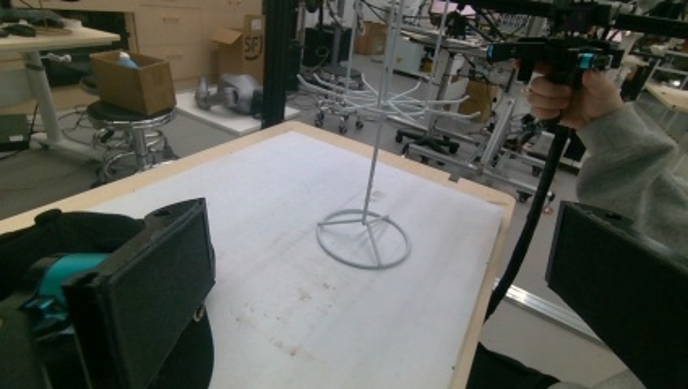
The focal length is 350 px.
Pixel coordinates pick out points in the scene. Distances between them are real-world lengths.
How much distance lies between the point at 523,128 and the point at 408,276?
112.92 inches

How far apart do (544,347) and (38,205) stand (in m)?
2.044

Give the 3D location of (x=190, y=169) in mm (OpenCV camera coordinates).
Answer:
(-270, -44, 617)

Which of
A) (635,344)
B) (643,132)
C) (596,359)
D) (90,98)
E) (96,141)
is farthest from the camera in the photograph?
(90,98)

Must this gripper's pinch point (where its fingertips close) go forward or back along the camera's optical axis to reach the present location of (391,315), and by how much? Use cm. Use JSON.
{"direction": "forward", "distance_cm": 28.8}

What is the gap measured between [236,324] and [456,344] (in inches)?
9.23

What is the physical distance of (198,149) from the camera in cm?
209.6

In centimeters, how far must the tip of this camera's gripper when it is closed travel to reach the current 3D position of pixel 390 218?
47.1

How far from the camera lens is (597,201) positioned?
48.9 cm

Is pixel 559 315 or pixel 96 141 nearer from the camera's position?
pixel 559 315

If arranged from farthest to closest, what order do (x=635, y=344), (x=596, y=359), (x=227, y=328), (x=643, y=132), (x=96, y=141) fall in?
(x=96, y=141) > (x=596, y=359) > (x=643, y=132) > (x=227, y=328) > (x=635, y=344)

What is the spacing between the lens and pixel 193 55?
2990mm

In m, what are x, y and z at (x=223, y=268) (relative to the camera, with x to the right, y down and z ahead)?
(-0.146, 0.089, 0.425)

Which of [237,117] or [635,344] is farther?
[237,117]

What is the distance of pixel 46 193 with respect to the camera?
152.6 cm

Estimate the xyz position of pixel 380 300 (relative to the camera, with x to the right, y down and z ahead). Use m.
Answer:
(0.043, 0.126, 0.417)

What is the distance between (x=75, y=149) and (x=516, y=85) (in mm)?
2498

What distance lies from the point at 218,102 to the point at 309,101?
0.922 metres

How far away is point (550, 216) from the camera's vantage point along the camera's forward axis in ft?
6.800

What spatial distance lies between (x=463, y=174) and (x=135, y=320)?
7.927ft

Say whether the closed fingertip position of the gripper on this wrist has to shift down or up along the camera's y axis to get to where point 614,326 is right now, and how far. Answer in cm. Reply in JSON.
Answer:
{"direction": "down", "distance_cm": 2.1}

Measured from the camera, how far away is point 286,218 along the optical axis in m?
0.534

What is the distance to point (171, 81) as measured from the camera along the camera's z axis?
4.602 ft

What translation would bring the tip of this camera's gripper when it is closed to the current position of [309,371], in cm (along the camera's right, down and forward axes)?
(-4.2, 15.8, 21.4)

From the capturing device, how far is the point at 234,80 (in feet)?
8.397

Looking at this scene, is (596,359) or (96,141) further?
(96,141)

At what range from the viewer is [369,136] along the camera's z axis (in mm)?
2710
